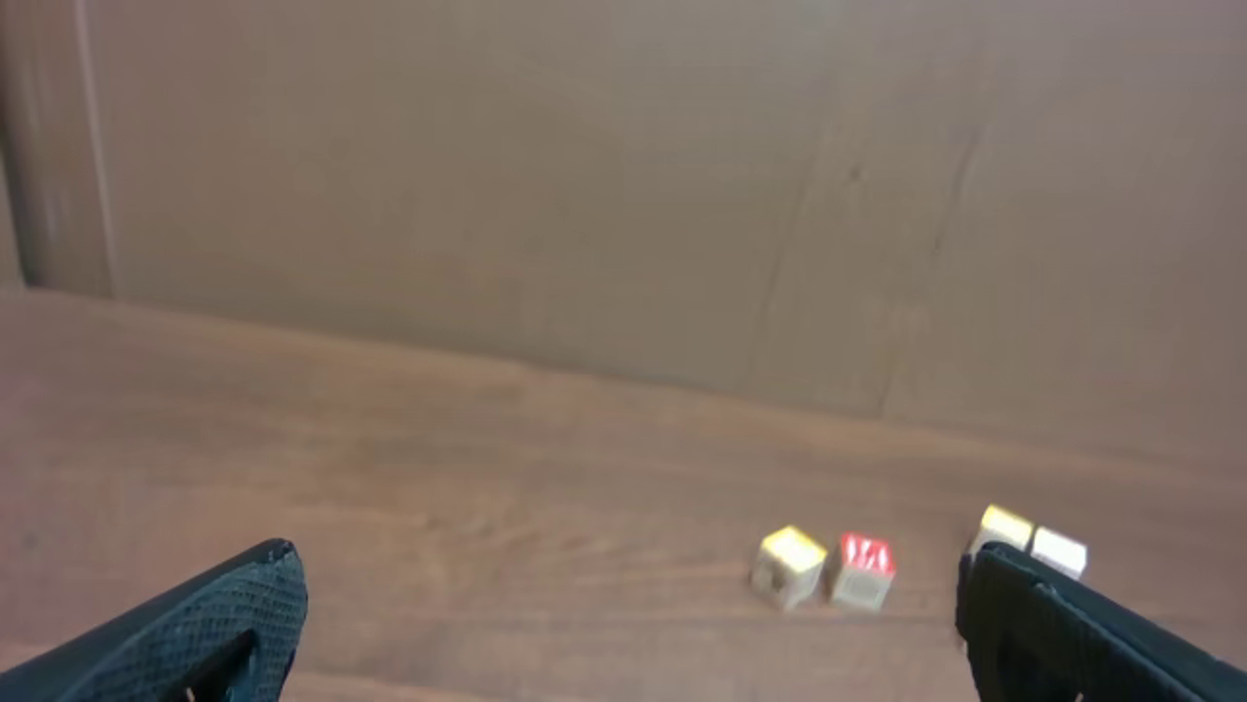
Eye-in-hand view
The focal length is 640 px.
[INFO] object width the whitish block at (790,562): 4.3 cm
